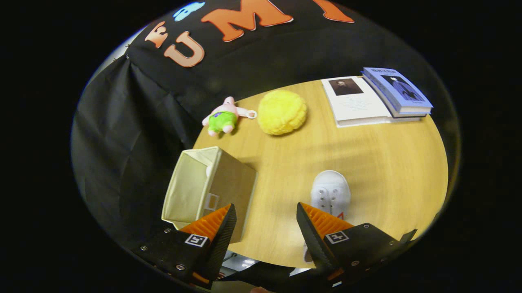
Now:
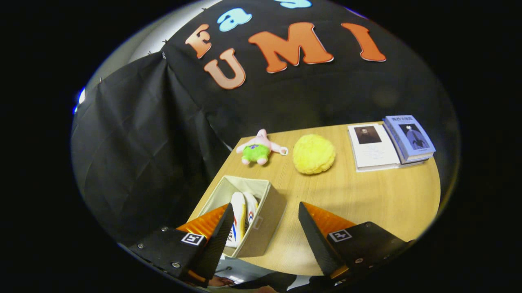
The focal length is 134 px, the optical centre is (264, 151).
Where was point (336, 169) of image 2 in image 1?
[312, 125]
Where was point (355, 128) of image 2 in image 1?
[330, 81]
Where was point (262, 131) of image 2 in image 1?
[229, 98]
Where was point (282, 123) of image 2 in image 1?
[251, 89]
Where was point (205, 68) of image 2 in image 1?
[165, 54]
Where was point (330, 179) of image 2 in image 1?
[305, 138]
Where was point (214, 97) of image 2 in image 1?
[178, 78]
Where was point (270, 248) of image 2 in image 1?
[246, 232]
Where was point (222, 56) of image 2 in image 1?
[178, 39]
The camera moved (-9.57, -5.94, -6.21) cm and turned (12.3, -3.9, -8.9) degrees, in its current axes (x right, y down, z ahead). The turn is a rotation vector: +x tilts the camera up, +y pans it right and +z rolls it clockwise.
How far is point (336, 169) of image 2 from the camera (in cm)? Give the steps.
In image 1: (312, 125)
Lens distortion: too large to triangulate
Depth ≈ 46.7 cm
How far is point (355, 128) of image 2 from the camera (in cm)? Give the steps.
In image 1: (330, 81)
Lens distortion: too large to triangulate
Depth ≈ 53.2 cm
